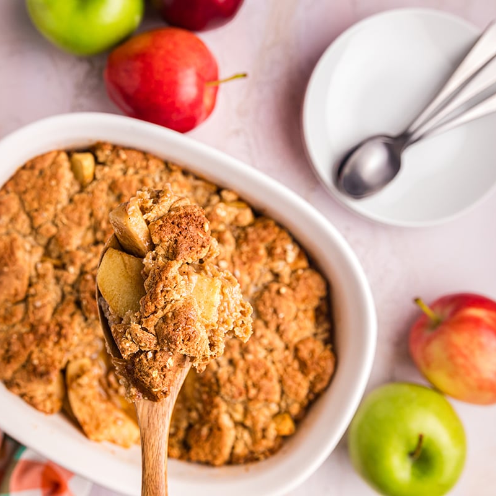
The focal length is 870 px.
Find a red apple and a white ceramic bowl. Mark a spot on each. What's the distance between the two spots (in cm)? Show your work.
Red apple: pixel (164, 78), depth ≈ 55.4 cm
White ceramic bowl: pixel (391, 101), depth ≈ 60.4 cm
Difference across the image ≈ 15.7 cm
Depth difference = 60.4 − 55.4 = 5.0 cm
Distance = √(difference across the image² + depth difference²) = √(15.7² + 5.0²) = 16.5 cm
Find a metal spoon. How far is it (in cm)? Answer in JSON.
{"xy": [390, 149], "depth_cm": 58.9}
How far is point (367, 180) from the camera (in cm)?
58.2
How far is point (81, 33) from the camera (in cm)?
56.4
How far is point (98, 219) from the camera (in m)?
0.545
